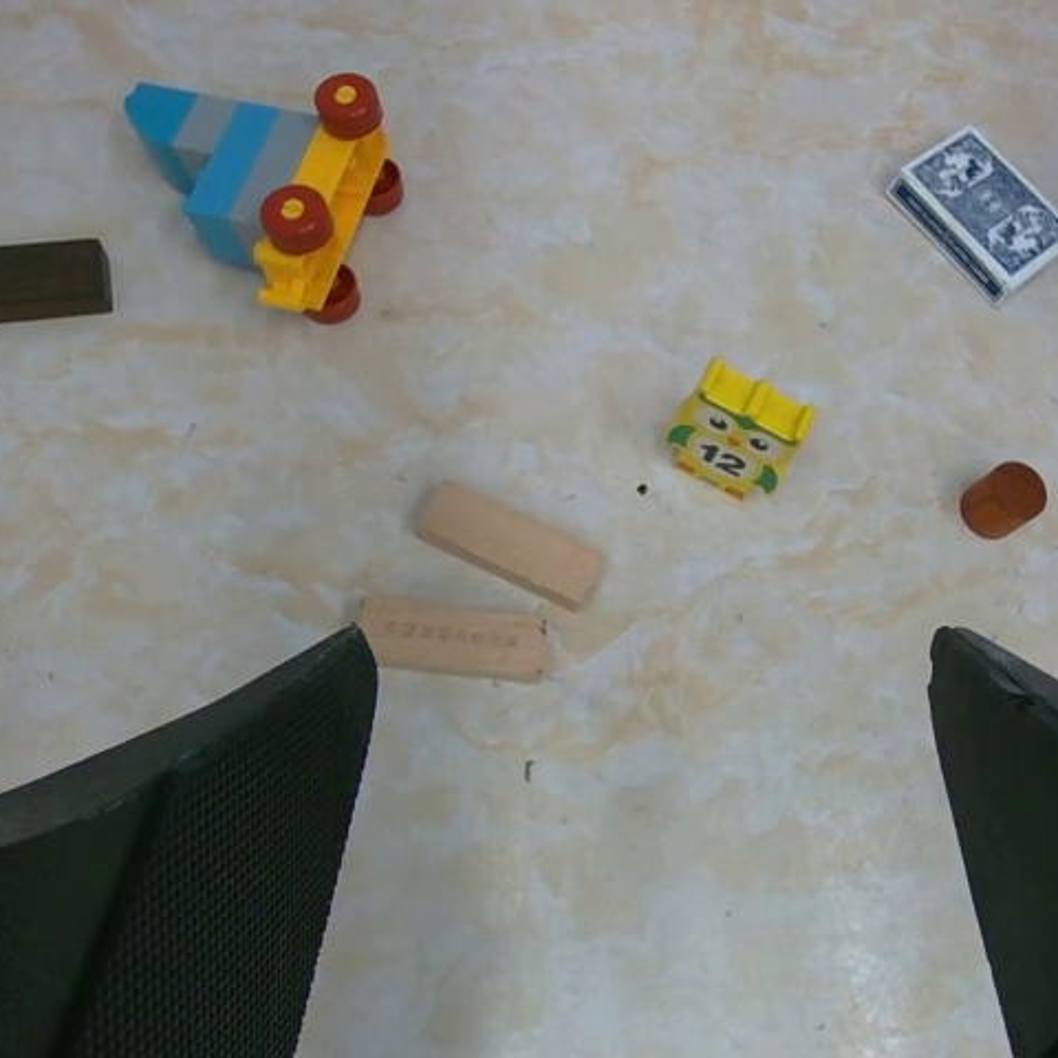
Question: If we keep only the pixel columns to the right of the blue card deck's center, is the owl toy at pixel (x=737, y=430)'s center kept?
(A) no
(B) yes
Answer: (A) no

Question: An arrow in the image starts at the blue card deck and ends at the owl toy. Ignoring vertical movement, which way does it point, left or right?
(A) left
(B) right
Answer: (A) left

